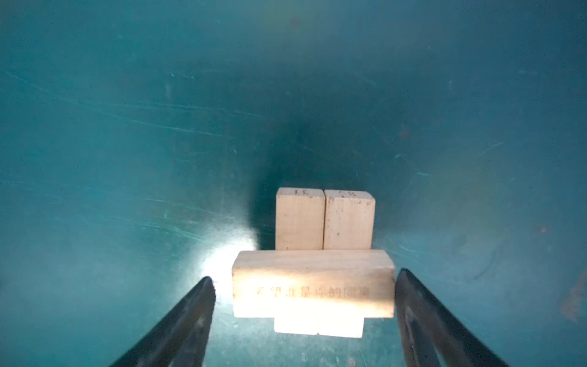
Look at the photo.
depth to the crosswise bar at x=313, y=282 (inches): 3.6
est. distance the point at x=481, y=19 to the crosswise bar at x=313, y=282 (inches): 5.6
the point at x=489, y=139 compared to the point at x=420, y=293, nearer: point at x=420, y=293
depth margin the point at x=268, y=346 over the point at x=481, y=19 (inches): 1.3
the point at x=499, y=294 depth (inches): 4.8
